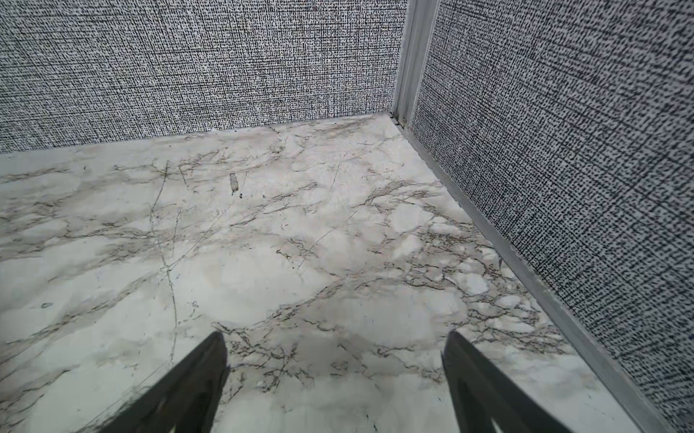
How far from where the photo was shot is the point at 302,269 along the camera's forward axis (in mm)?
252

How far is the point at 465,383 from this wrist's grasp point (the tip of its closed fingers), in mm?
46

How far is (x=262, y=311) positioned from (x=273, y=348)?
32mm

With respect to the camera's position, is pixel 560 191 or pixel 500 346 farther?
pixel 560 191

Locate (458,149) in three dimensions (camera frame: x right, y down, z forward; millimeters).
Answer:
(203, -91, 406)

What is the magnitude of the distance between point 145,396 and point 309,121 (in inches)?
17.48

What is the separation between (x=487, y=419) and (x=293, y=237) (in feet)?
0.742

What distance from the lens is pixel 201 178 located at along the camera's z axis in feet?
1.138

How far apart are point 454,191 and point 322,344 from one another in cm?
32.8

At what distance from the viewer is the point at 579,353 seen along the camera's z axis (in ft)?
0.680

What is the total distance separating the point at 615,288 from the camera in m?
0.231

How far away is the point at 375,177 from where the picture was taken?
354 mm

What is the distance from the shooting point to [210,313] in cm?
22.0

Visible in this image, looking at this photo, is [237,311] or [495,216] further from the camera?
[495,216]

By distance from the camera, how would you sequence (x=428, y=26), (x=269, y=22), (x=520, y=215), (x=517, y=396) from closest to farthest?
(x=517, y=396)
(x=520, y=215)
(x=269, y=22)
(x=428, y=26)

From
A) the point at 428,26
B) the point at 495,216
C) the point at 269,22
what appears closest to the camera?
the point at 495,216

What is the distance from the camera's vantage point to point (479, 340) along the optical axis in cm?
20.8

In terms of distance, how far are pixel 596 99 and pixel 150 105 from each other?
60.6cm

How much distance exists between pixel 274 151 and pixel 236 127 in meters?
0.140

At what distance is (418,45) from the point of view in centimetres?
44.7

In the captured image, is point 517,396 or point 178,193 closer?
point 517,396

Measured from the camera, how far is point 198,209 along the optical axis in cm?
30.7

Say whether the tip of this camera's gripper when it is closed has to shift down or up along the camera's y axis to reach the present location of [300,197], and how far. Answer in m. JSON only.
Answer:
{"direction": "up", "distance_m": 0.064}

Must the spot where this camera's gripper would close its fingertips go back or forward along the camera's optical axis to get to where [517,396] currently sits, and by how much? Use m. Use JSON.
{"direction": "back", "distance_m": 0.032}

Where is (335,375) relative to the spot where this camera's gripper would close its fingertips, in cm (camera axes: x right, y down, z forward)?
(0.0, 7.2, 9.5)

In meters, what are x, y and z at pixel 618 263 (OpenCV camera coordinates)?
(0.264, 0.049, 0.227)

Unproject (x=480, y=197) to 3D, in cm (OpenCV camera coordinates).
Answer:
(22.2, -1.4, 37.4)
